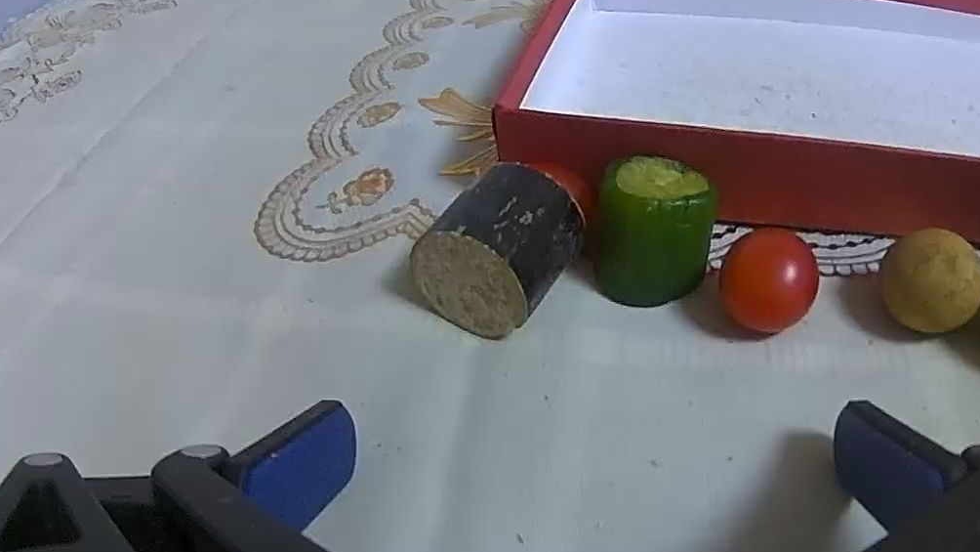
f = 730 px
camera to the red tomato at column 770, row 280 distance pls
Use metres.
Around 0.177m.
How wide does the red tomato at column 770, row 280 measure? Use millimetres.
The red tomato at column 770, row 280: about 26mm.
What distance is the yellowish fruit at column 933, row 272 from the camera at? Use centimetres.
I'd estimate 17.4cm.
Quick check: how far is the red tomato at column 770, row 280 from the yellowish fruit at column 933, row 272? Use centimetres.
About 4.4cm apart.
